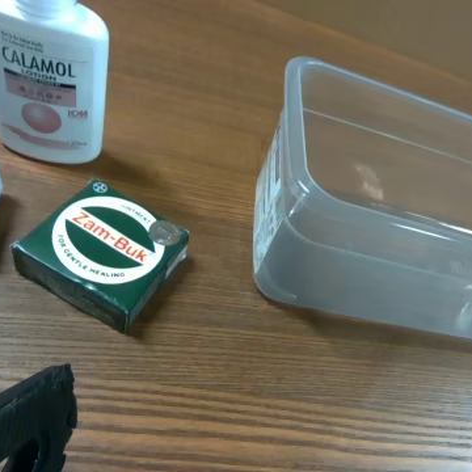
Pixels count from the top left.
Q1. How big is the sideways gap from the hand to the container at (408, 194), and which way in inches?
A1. 4.2 inches to the right

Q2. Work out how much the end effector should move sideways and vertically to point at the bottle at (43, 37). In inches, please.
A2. 4.6 inches to the left and 2.7 inches up

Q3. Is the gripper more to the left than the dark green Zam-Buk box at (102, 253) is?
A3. No

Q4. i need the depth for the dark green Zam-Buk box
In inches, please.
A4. Approximately 8.5 inches

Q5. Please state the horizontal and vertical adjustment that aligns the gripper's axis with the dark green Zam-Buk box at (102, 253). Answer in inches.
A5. 3.6 inches to the left and 1.2 inches down

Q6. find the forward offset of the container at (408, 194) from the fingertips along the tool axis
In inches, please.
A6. Approximately 10.6 inches

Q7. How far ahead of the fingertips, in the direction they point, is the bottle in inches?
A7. Approximately 6.2 inches

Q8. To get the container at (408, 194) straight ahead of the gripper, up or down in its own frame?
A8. Down

